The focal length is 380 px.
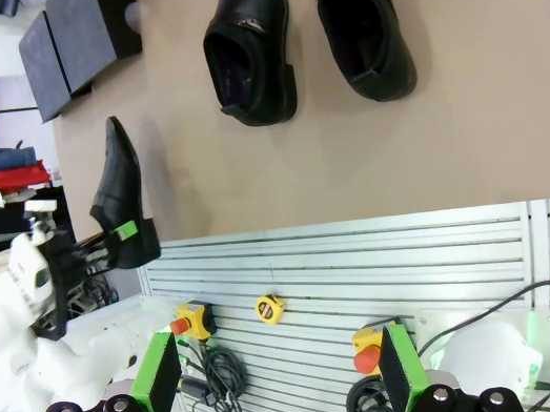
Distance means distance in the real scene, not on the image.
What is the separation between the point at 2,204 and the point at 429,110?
1719 mm

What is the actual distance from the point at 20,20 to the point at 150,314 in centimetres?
296.0

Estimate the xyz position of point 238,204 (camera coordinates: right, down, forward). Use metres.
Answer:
(-0.058, -0.003, 0.597)

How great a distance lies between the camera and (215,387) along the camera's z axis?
35.75 inches

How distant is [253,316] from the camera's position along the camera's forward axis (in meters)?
0.82

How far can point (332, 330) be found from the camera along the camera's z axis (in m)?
0.70

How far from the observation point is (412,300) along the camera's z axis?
59.2 cm

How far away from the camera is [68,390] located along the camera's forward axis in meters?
0.69

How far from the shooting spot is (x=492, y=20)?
0.33m

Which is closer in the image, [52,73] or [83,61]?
[83,61]

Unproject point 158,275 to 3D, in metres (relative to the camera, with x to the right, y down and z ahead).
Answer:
(-0.326, 0.193, 1.023)

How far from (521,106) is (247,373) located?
0.82m

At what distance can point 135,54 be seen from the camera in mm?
664

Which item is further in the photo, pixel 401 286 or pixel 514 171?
pixel 401 286

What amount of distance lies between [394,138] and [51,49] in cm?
78.2

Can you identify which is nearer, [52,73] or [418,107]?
[418,107]

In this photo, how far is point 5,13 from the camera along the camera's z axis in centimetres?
215.6
